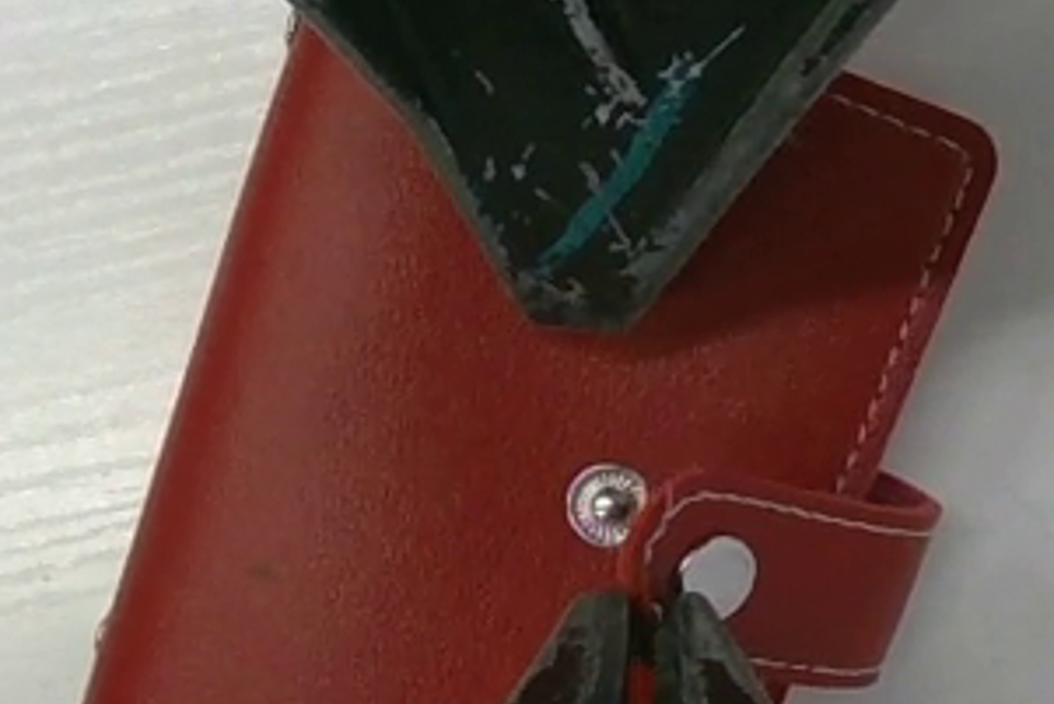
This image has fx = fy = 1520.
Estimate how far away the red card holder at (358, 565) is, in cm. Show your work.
Actual size: about 8.0 cm
Opposite edges: (191, 361), (909, 590)
Size in the image = sqrt((909 - 191)^2 + (590 - 361)^2) = 754 px
Depth = focal length * actual size / size in the image = 1520 * 8.0 / 754 = 16.1 cm
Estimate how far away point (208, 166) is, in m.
0.176
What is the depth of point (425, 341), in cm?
15.8
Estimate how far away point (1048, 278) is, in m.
0.179
